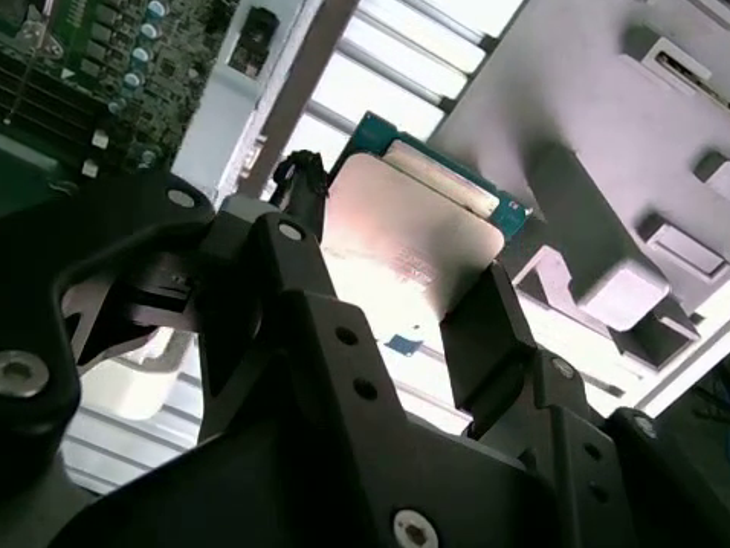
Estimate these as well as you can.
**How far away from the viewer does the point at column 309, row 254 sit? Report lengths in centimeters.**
Somewhere near 10.8 centimeters.

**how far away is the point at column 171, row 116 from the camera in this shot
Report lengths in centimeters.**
It's 34.2 centimeters away.

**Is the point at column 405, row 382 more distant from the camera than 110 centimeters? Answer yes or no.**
no

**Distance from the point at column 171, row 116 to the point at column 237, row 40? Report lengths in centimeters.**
Roughly 18.3 centimeters in a straight line.

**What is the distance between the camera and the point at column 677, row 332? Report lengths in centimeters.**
Looks like 39.1 centimeters.

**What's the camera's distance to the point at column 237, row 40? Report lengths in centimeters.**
Looks like 17.5 centimeters.

